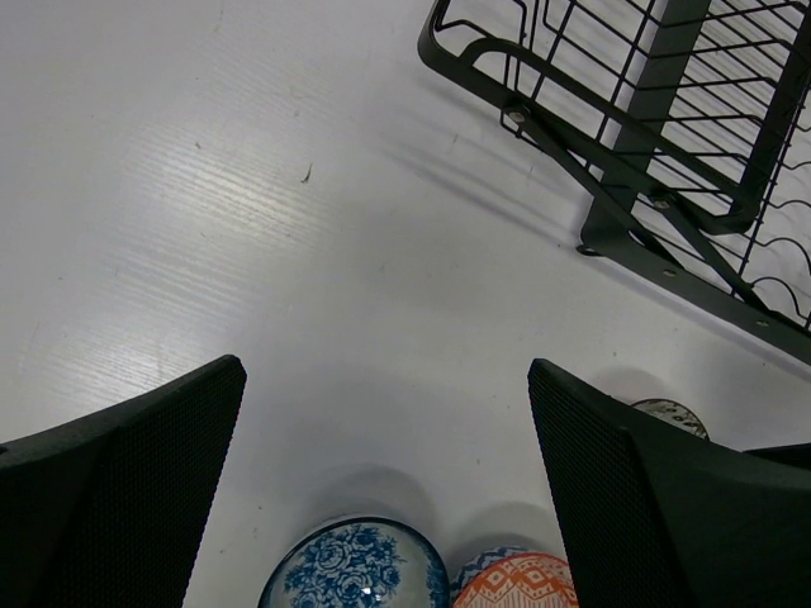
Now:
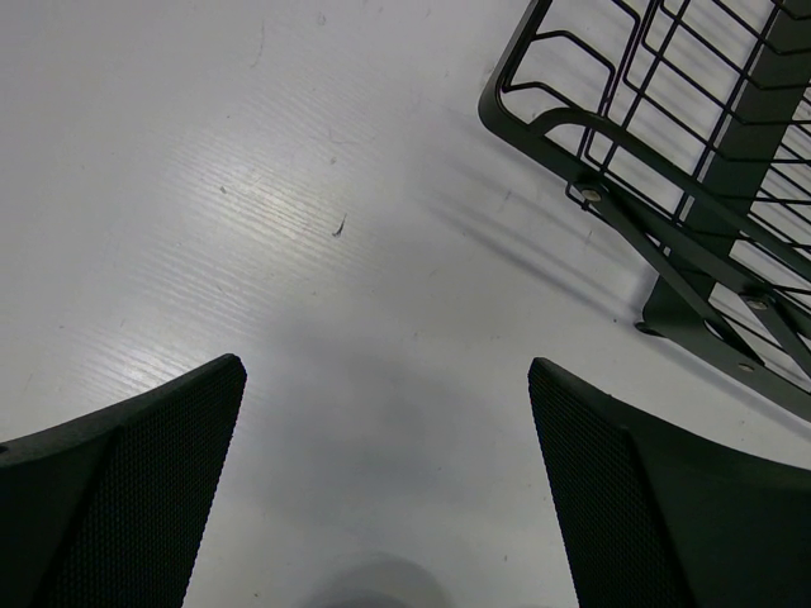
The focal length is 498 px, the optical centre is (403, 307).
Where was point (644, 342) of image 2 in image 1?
[585, 263]
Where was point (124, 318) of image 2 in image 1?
[118, 268]
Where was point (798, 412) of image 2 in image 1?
[719, 312]
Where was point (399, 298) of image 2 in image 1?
[366, 235]
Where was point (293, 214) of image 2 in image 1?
[264, 165]
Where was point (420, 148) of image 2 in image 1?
[373, 99]
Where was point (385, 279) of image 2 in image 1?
[352, 219]
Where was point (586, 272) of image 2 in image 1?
[530, 204]
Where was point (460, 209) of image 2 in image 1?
[414, 152]
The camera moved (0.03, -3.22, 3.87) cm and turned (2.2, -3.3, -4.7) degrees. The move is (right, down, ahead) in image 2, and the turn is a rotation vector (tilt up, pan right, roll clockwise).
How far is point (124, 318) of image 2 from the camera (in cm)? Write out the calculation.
In image 1: (118, 268)
Lens distortion: small
With the camera's turn undone = (118, 268) rotated by (-2.2, 3.3, 4.7) degrees = (159, 267)
Parallax in y = 267 - 318 = -51 px
Pixels from centre = 267 - 307 = -40 px
Depth = (focal length * move down - pixels from centre * move ahead) / parallax = (498 * (-3.22) - (-40) * 3.87) / (-51) = (-1603.56 - (-154.8)) / (-51) = -1448.76 / (-51) = 28.4 cm
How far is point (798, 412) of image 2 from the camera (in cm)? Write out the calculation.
In image 1: (719, 312)
Lens distortion: small
With the camera's turn undone = (719, 312) rotated by (-2.2, 3.3, 4.7) degrees = (759, 360)
Parallax in y = 360 - 412 = -52 px
Pixels from centre = 360 - 307 = 53 px
Depth = (focal length * move down - pixels from centre * move ahead) / parallax = (498 * (-3.22) - 53 * 3.87) / (-52) = (-1603.56 - 205.11) / (-52) = -1808.67 / (-52) = 34.8 cm
